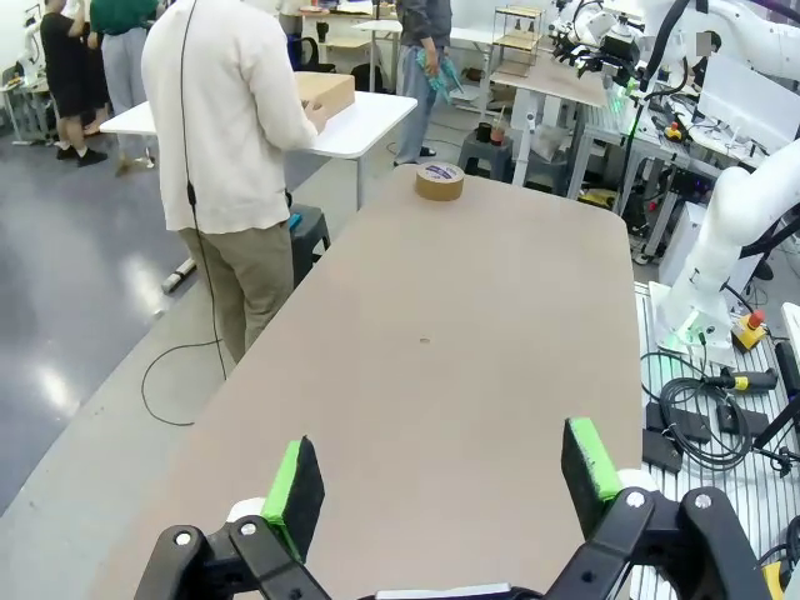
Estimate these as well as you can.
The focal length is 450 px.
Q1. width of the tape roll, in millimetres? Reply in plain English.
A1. It measures about 107 millimetres.

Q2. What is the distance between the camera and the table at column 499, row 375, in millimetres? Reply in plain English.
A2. Roughly 648 millimetres from the viewpoint.

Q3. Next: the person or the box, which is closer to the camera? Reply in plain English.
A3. the person

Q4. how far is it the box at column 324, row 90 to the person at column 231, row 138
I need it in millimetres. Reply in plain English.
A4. Looks like 535 millimetres.

